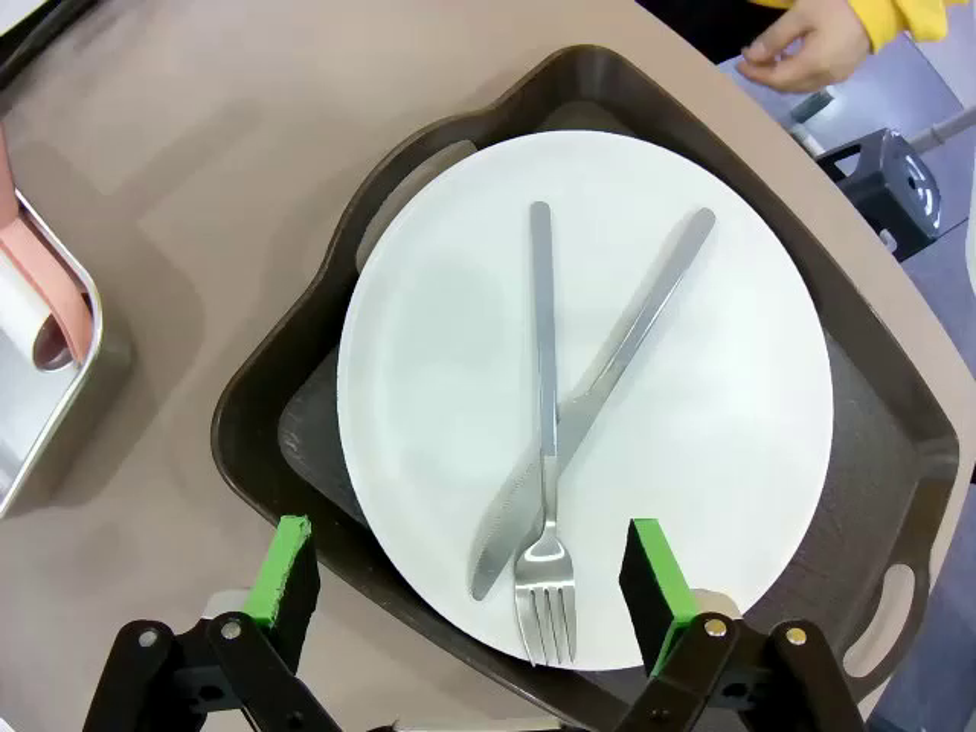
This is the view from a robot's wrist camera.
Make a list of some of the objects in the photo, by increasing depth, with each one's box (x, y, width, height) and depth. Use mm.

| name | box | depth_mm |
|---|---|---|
| silver fork | [514, 201, 62, 464] | 227 |
| silver table knife | [470, 207, 245, 394] | 234 |
| white plate | [339, 131, 494, 538] | 262 |
| dark brown tray | [212, 46, 747, 683] | 303 |

